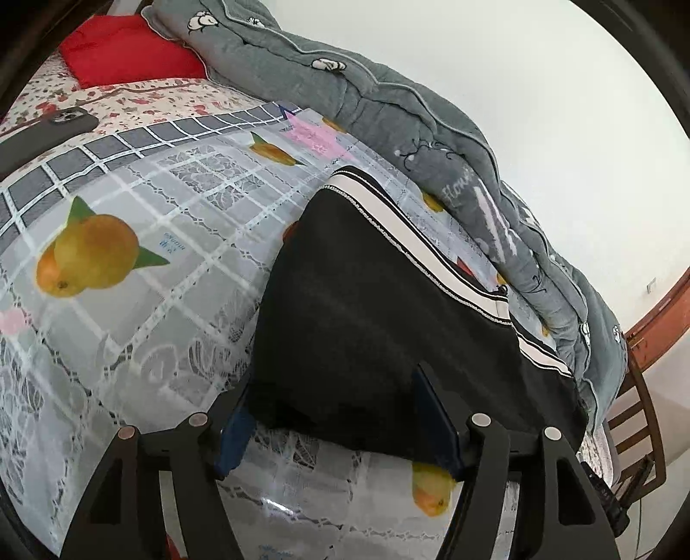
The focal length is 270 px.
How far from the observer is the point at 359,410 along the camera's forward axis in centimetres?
11.3

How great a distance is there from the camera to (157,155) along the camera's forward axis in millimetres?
155

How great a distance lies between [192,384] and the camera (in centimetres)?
9.5

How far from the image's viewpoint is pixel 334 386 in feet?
0.370

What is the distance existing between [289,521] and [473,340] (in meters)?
0.206

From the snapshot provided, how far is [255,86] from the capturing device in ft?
1.184

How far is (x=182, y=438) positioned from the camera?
6.1 centimetres

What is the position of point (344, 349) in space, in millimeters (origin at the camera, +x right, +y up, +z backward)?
(2, -24, -124)

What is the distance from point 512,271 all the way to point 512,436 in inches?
22.26

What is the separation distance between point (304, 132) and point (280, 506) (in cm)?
45.8

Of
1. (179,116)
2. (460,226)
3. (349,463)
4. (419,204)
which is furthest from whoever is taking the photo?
(460,226)

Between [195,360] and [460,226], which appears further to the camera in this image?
[460,226]

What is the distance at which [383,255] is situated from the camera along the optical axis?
0.682 feet

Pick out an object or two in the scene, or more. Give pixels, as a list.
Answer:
- clear plastic cover [142, 267]
- flowered sheet [129, 99]

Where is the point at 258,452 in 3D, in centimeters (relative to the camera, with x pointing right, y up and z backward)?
(-3.5, -6.6, -9.7)

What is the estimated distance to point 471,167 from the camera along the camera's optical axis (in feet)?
1.499

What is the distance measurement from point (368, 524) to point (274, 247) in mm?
178

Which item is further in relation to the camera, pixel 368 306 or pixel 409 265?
pixel 409 265
